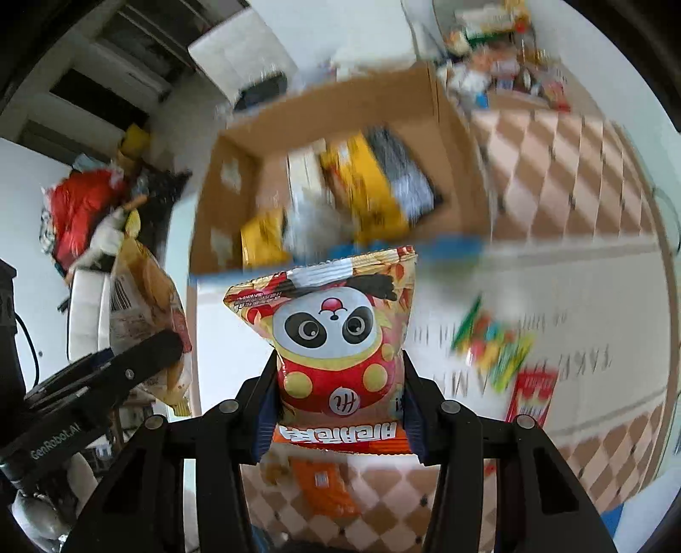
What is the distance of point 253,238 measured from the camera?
1.134 feet

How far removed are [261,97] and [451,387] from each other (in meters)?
1.197

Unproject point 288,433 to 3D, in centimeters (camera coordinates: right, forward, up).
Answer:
(-2.0, 9.4, -5.9)

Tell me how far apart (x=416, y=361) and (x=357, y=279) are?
9.18 inches

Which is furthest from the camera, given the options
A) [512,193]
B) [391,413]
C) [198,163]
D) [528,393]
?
[198,163]

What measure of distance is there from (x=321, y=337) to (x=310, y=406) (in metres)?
0.027

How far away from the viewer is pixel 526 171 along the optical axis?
267mm

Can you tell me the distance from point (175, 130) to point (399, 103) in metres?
2.866

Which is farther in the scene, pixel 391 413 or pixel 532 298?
pixel 532 298

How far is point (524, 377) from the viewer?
239 millimetres

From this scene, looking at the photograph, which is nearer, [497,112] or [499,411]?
[499,411]

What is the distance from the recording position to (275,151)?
15.58 inches

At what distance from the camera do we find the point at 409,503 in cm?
25.6

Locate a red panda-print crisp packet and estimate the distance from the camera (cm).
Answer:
(332, 340), 8.8 cm

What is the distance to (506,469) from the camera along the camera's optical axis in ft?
0.170

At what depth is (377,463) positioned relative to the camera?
0.929ft

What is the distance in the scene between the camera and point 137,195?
1348mm

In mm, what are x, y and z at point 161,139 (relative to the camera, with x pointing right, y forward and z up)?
(-2011, 2128, 1699)
